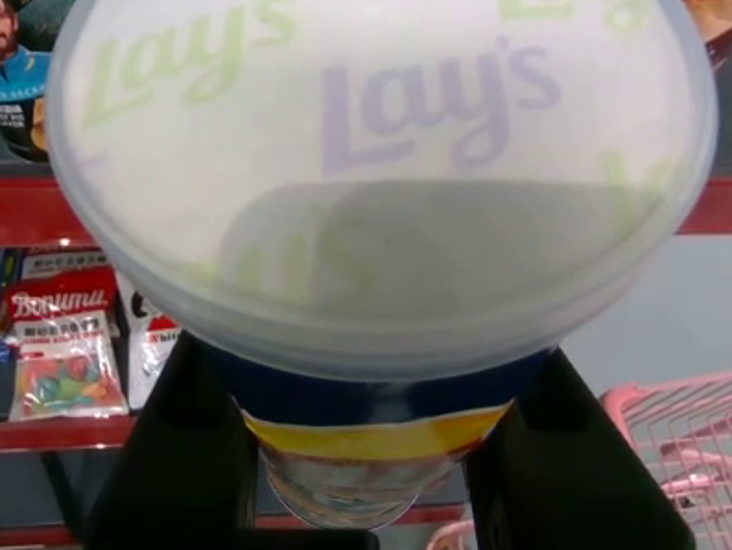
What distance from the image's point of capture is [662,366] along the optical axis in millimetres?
1421

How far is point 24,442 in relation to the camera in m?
0.655

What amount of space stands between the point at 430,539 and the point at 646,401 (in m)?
0.581

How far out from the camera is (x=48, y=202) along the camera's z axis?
1.045ft

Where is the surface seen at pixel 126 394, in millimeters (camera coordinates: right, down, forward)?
(-274, 137, 674)

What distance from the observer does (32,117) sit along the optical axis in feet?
0.935

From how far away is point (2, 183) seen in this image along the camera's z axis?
0.310 m

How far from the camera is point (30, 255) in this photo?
72.7 cm

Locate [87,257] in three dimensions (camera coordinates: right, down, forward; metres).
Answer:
(-0.343, -0.020, 0.721)

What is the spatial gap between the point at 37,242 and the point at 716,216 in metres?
0.424

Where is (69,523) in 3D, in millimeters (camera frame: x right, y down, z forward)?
(-482, 404, 948)

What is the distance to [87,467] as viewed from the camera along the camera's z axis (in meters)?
0.988

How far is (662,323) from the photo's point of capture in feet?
4.857

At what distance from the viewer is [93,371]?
26.09 inches
